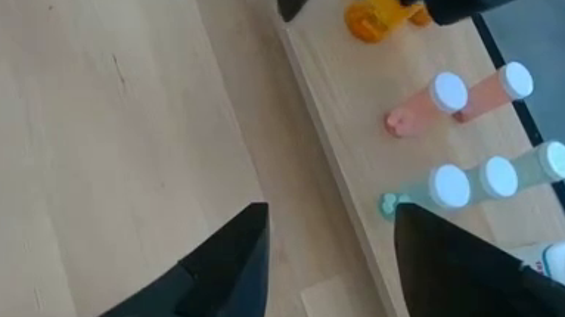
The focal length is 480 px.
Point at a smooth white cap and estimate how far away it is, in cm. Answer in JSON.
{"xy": [450, 189], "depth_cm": 28.4}
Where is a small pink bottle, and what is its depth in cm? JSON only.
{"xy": [440, 99], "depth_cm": 30.9}
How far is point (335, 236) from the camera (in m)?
0.37
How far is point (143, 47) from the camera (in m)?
0.35
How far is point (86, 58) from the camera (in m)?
0.33
